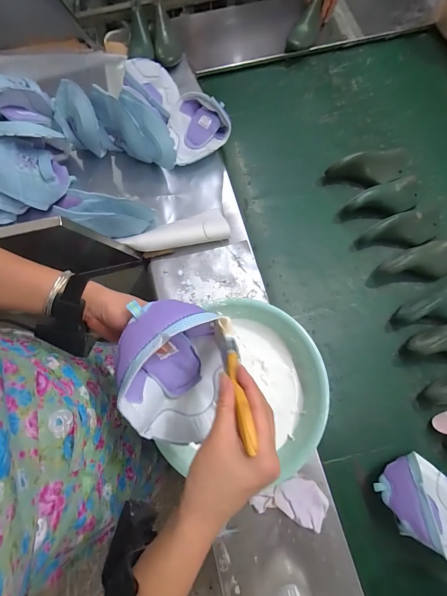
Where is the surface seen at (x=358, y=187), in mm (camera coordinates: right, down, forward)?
(362, -294, 774)

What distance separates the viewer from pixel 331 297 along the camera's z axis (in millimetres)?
681

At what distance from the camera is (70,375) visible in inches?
15.61

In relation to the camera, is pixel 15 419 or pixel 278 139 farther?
pixel 278 139

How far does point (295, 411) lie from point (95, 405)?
34.2 cm

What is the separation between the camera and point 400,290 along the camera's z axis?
0.688m

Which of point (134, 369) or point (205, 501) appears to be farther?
point (134, 369)

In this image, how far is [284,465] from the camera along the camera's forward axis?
48.8 cm

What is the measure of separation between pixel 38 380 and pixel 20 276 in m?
0.131

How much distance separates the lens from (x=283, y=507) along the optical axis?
1.761ft

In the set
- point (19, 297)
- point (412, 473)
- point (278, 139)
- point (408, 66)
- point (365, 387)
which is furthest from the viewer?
point (408, 66)

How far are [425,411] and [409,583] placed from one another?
1.007ft

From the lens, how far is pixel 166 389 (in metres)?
0.379

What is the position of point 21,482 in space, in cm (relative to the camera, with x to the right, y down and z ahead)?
(-15.1, 13.7, 21.9)

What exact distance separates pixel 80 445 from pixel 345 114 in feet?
3.384

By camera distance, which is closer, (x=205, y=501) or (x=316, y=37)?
(x=205, y=501)

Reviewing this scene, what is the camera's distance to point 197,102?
0.730 meters

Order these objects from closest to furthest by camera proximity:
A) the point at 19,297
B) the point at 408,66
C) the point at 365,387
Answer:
the point at 19,297, the point at 365,387, the point at 408,66

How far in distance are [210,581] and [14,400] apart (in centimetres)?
112.9

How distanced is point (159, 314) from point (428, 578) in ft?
2.250

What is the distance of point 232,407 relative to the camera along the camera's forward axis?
0.903ft

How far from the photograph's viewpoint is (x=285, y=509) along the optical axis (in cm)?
53.7

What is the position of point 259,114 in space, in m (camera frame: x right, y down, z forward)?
(0.103, -0.527, 0.834)
